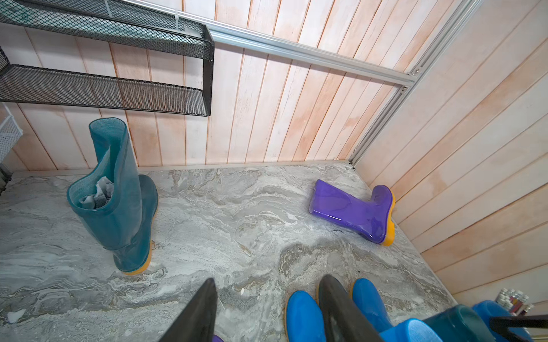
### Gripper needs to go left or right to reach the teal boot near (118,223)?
Should be left.

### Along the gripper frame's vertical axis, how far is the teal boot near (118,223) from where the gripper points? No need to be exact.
You'd move 0.08 meters down.

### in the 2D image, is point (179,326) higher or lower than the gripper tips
In the 2D image, point (179,326) appears lower than the gripper tips.

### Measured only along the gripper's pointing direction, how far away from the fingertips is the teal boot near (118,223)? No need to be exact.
About 0.14 meters along the axis.

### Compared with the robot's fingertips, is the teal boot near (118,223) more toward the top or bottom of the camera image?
The teal boot near (118,223) is closer to the top edge than the robot's fingertips.

